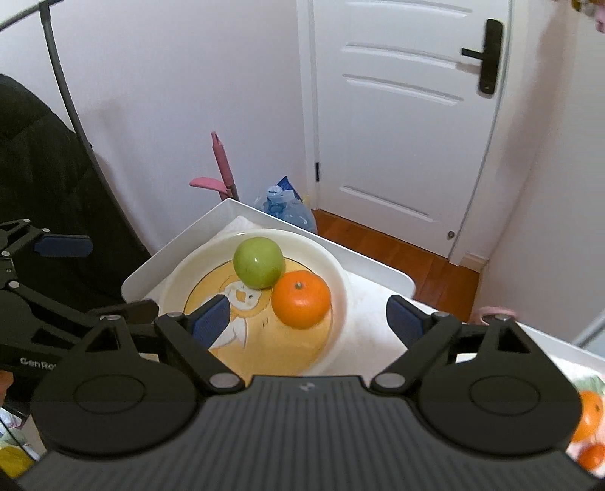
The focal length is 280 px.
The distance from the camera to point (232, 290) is 307 mm.
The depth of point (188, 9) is 558 mm.
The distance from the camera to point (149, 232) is 787 mm.
